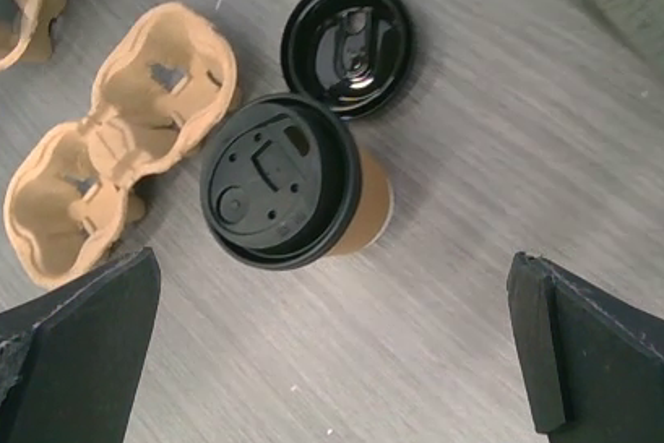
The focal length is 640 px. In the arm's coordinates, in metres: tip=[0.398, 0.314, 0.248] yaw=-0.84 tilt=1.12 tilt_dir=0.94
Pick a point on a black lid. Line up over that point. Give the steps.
Black lid: pixel (348, 41)
Spot straight below the gripper: (500, 304)
Error right in the picture ≈ -0.086 m
Error up in the picture ≈ 0.165 m
Picture right, in the arm's axes = (cos(yaw), sin(yaw)) = (cos(-0.84), sin(-0.84)) = (0.667, -0.745)
Picture up, in the arm's axes = (-sin(yaw), cos(yaw)) = (0.745, 0.667)
Move = error right · picture right + error up · picture up = -0.086 · (0.667, -0.745) + 0.165 · (0.745, 0.667) = (0.066, 0.174) m
Target = tip + move = (0.398, 0.314) + (0.066, 0.174) = (0.464, 0.488) m
Distance to move = √(0.066² + 0.174²) = 0.186 m
Lined up already (within 0.02 m)? 0.186 ≥ 0.02, so no
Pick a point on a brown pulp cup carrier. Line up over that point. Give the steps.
Brown pulp cup carrier: pixel (168, 81)
Spot straight below the gripper: (500, 304)
Error right in the picture ≈ -0.236 m
Error up in the picture ≈ 0.164 m
Picture right, in the arm's axes = (cos(yaw), sin(yaw)) = (cos(-0.84), sin(-0.84)) = (0.667, -0.745)
Picture up, in the arm's axes = (-sin(yaw), cos(yaw)) = (0.745, 0.667)
Move = error right · picture right + error up · picture up = -0.236 · (0.667, -0.745) + 0.164 · (0.745, 0.667) = (-0.035, 0.285) m
Target = tip + move = (0.398, 0.314) + (-0.035, 0.285) = (0.363, 0.599) m
Distance to move = √((-0.035)² + 0.285²) = 0.287 m
Lined up already (within 0.02 m)? 0.287 ≥ 0.02, so no
